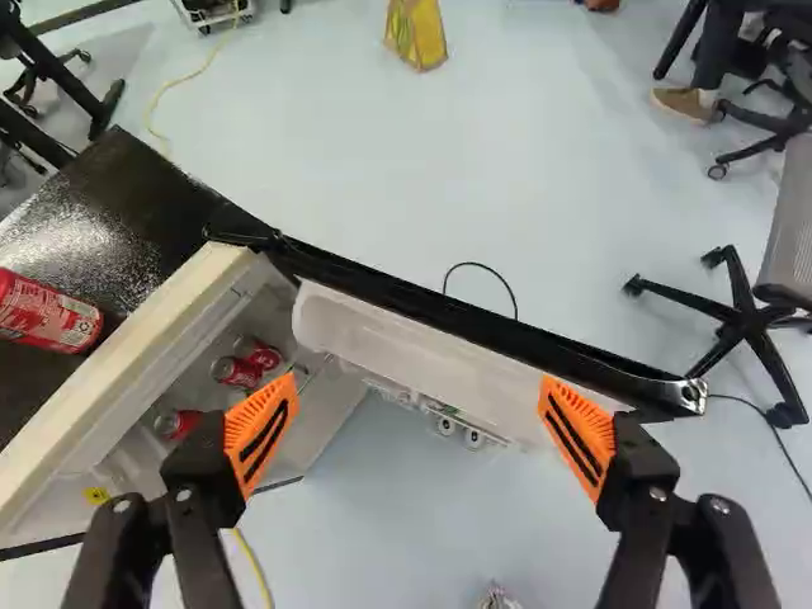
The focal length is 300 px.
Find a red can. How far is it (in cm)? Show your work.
Location: (249, 349)
Edge pixels: (235, 342), (279, 363)
Apparent span = √((279 - 235)² + (363 - 342)²) = 49 px
Physical span ≈ 10.6 cm
Distance from the camera = focal length × physical span / apparent span = 300 × 10.6 / 49 = 64.9 cm
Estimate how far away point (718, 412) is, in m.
0.976
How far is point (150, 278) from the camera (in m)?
0.356
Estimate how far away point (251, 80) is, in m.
1.857
